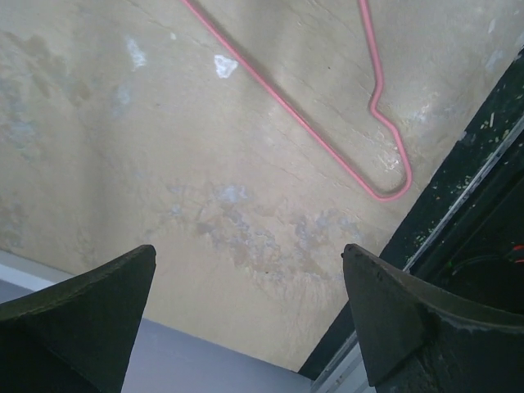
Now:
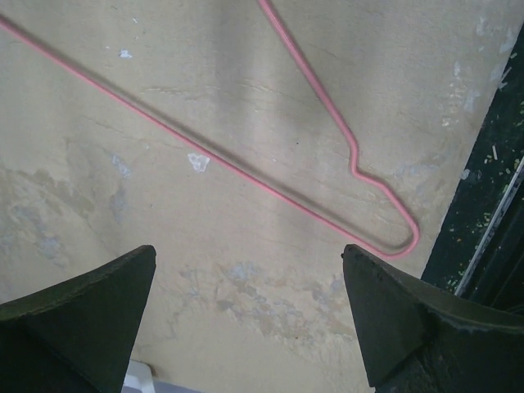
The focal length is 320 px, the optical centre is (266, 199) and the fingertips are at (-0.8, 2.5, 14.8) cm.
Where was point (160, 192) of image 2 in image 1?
[171, 92]
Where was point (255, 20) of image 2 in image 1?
out of view
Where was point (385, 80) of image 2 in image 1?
[427, 22]
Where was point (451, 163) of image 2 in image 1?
[458, 118]
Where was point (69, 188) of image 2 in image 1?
[66, 67]
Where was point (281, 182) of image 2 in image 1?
[300, 105]
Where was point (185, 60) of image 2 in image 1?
out of view
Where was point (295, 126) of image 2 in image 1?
[332, 50]
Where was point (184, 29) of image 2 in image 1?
out of view
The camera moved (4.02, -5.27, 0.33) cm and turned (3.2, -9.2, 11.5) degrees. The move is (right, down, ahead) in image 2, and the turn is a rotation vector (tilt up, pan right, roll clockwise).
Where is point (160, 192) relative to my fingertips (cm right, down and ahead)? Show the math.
In image 1: (171, 92)
Lens distortion: small
Corrected for the turn = (171, 92) rotated by (-3.2, 9.2, -11.5) degrees = (209, 130)
Shift in y = 130 - 192 = -62 px
Pixels from centre = 130 - 199 = -69 px
Depth = (focal length * move down - pixels from centre * move ahead) / shift = (320 * (-5.27) - (-69) * 0.33) / (-62) = (-1686.4 - (-22.77)) / (-62) = -1663.63 / (-62) = 26.8 cm
Right of the camera = (x - centre x) * depth / focal length = (160 - 266) * 26.8 / 320 = -8.9 cm
Down from the camera = (y - centre y) * depth / focal length = (192 - 199) * 26.8 / 320 = -0.6 cm
Offset = (right, down, depth) - fingertips = (-8.9, -0.6, 26.8) - (-0.8, 2.5, 14.8) = (-8.1, -3.1, 12.0) cm
Between the fingers? no
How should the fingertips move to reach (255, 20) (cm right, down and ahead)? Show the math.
In image 1: out of view, so can't triangulate
Depth: about 18.2 cm
Right of the camera = (x - centre x) * depth / focal length = (255 - 266) * 18.2 / 320 = -0.6 cm
Down from the camera = (y - centre y) * depth / focal length = (20 - 199) * 18.2 / 320 = -10.2 cm
Offset = (right, down, depth) - fingertips = (-0.6, -10.2, 18.2) - (-0.8, 2.5, 14.8) = (0.2, -12.7, 3.4) cm
Between the fingers? no
